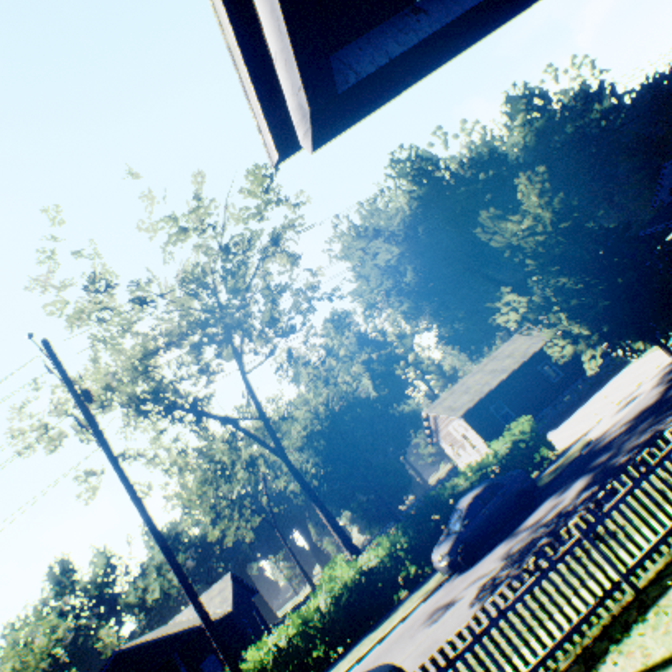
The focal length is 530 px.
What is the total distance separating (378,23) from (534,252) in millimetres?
12791

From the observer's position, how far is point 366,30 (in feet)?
5.09

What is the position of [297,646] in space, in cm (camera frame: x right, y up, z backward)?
(-177, -1287, -2319)

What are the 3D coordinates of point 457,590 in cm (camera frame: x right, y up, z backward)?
(381, -813, -1830)

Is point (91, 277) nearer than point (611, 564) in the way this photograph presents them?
No

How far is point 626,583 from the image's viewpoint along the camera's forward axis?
9411 millimetres

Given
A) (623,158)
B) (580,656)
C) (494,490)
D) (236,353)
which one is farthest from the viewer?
(623,158)

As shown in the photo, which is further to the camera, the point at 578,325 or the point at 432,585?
the point at 432,585

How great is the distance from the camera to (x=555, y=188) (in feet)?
217

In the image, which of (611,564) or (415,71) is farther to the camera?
(611,564)

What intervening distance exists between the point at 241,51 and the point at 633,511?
10707 millimetres

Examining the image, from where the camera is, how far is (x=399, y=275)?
67099mm

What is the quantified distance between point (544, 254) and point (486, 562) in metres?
10.7

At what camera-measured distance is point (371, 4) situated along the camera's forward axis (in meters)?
1.51

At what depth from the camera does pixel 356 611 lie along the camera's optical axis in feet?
78.4

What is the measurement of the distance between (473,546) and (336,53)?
70.2 feet

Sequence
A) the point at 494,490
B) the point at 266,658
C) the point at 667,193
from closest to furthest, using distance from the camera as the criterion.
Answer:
the point at 494,490, the point at 266,658, the point at 667,193

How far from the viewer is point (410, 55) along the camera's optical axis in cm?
157

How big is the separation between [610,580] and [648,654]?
1.88 meters

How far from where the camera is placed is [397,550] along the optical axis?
25575mm

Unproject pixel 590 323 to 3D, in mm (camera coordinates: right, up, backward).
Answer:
(5761, 369, -12707)

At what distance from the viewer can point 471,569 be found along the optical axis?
1942 cm

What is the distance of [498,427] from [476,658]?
1278 inches
